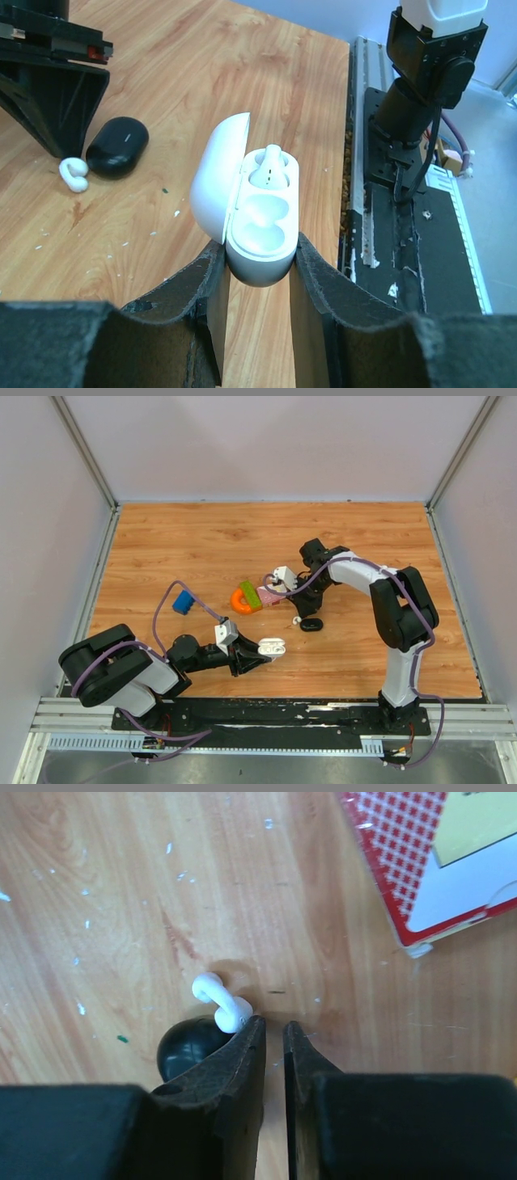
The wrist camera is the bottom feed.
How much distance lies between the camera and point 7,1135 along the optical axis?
3.4cm

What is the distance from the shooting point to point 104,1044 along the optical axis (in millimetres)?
186

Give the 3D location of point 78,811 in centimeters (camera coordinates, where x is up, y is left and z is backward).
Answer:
(6.7, 6.9, -13.8)

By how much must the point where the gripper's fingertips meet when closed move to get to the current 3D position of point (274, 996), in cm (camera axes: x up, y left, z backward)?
(1.3, 0.0, 0.3)

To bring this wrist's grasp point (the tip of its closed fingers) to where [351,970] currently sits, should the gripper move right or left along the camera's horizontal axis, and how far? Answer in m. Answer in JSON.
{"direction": "right", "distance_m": 0.030}

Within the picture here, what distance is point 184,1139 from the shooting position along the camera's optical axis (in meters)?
0.051

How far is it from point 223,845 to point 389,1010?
8.9 centimetres

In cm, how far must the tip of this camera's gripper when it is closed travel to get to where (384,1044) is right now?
4.8

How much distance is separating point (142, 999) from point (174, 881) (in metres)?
0.059

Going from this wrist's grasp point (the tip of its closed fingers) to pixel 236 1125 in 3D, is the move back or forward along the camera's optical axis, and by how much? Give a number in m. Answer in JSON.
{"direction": "back", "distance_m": 0.067}

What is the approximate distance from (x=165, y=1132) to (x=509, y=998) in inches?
5.06

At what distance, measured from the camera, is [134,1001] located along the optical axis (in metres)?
0.169

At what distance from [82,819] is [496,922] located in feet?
0.516

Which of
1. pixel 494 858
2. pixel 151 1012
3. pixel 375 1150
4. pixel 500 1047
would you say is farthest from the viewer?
pixel 151 1012

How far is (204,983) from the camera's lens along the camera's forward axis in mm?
150

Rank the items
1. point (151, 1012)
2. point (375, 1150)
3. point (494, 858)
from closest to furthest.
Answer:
point (375, 1150), point (494, 858), point (151, 1012)

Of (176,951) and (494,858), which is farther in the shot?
(176,951)

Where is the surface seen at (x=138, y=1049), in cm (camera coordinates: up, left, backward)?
(-3.2, 6.0, -18.1)

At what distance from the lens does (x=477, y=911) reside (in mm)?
93

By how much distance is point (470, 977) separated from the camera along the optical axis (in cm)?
12.0

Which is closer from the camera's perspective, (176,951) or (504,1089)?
(504,1089)

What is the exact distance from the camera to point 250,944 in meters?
0.140

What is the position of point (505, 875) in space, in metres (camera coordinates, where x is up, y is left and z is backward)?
(0.030, -0.067, -0.088)

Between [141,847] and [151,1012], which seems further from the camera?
[151,1012]

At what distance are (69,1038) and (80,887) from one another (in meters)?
0.084

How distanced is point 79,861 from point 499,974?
0.169m

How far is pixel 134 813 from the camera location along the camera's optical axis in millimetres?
132
